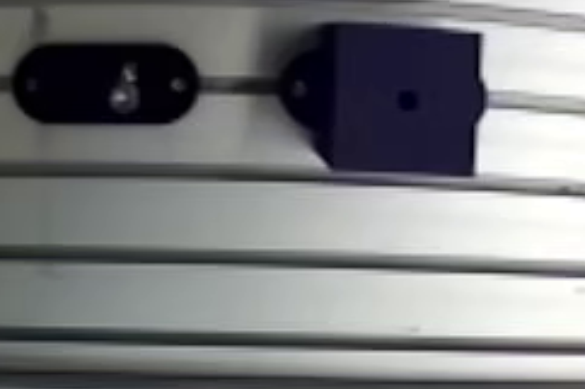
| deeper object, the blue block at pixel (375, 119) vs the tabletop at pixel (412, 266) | tabletop |
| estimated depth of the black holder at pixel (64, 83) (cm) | 49.8 |
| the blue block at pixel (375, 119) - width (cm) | 7.4 |
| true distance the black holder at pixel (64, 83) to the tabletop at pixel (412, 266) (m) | 0.230 |
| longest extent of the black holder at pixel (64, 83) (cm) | 10.7 |
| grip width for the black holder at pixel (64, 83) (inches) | 1.8 |
